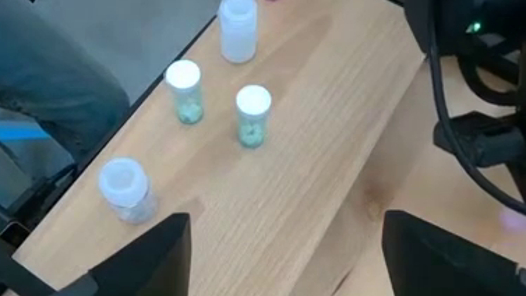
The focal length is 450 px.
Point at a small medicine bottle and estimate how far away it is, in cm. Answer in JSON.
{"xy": [183, 73], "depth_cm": 34.8}
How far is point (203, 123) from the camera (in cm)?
40.1
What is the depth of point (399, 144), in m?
0.448
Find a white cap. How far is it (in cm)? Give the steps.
Position in the image: (123, 182)
Edges: (106, 164), (141, 200)
Size in pixels = √((141 − 106)² + (200 − 164)²) = 50 px
True size ≈ 3.5 cm
Distance from the camera = focal length × true size / size in pixels = 450 × 3.5 / 50 = 31.5 cm
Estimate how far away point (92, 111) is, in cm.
89.6
